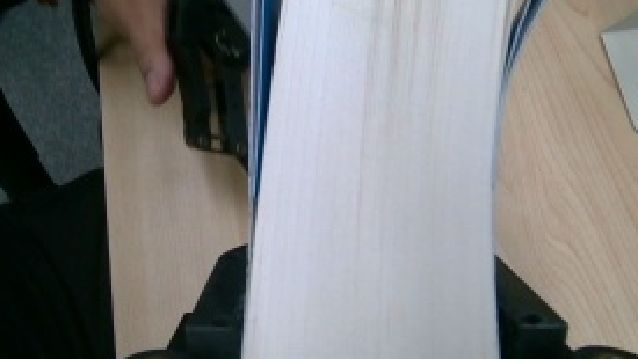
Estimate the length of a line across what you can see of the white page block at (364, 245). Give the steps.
True size: about 3.5 cm
Edges: (256, 245), (493, 245)
Size in pixels = 493 - 256 = 237 px
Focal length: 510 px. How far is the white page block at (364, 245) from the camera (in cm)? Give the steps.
Depth = focal length * true size / size in pixels = 510 * 3.5 / 237 = 7.5 cm
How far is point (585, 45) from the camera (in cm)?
35.5
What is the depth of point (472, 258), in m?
0.073
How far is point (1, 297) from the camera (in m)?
0.330
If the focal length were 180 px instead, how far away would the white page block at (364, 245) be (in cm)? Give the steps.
Depth = focal length * true size / size in pixels = 180 * 3.5 / 237 = 2.7 cm
